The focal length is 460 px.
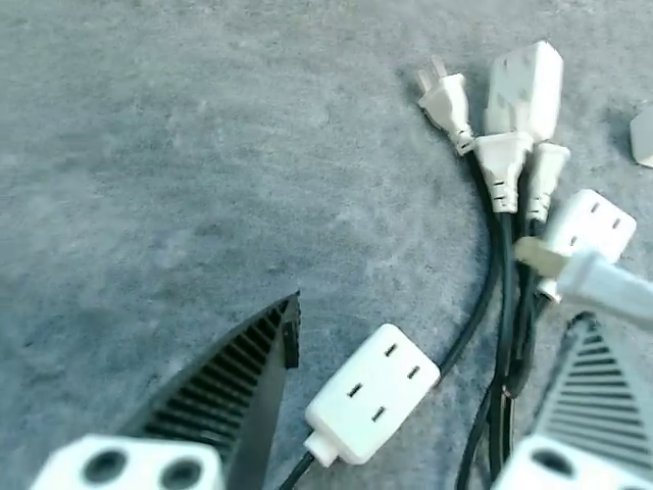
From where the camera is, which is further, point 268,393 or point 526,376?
point 526,376

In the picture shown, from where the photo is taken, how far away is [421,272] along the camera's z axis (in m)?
0.213

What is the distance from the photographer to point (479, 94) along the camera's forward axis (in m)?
0.247

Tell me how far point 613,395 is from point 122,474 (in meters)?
0.086

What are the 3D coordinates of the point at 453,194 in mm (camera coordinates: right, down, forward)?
(62, -26, 227)

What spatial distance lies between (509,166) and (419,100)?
62 millimetres

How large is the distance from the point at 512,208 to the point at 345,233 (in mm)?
75

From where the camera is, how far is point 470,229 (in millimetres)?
221

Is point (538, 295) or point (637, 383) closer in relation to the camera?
point (637, 383)

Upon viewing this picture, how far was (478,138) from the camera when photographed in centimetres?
22.3

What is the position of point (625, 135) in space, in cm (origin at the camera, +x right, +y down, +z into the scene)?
(14.2, -5.3, 21.9)

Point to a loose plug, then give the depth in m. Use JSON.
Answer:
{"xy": [446, 97], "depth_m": 0.230}

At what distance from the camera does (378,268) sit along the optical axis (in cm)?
21.1

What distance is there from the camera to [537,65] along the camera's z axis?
21.4 centimetres

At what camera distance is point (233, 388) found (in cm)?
9.7

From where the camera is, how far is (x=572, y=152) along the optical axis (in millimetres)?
226

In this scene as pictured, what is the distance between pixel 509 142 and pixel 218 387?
0.175 m
